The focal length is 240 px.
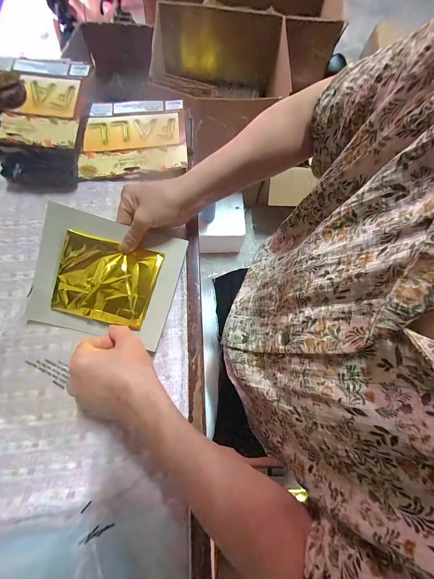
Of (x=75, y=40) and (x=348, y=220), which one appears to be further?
(x=75, y=40)

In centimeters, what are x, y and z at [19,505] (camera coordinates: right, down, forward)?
(-23.4, 25.5, 28.5)

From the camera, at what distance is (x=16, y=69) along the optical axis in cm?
41.1

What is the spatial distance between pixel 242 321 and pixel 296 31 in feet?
4.051

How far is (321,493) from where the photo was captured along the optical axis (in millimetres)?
211

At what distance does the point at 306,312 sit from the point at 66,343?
0.325m

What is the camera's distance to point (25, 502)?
11.28 inches

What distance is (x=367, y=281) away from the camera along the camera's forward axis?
19.1 centimetres

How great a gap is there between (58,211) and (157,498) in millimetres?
387

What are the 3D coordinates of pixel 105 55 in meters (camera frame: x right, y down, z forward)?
(-0.477, -1.005, 1.034)

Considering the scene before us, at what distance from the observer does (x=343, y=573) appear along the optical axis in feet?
0.594

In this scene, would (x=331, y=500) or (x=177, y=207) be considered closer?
(x=331, y=500)

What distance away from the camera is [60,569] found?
0.261 metres

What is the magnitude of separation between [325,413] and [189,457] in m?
0.132

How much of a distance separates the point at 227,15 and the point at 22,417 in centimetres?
137.8

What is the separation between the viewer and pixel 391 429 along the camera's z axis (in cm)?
15.5

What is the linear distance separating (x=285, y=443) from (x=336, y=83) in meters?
0.405

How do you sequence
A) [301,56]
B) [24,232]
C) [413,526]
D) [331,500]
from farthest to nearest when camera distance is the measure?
[301,56] > [24,232] > [331,500] > [413,526]

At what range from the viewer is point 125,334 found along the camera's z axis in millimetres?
297

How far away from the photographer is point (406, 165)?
0.185 meters

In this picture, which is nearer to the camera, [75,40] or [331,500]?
[331,500]

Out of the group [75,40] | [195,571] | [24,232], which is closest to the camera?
[195,571]

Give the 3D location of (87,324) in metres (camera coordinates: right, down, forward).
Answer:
(-0.189, 0.050, 0.352)
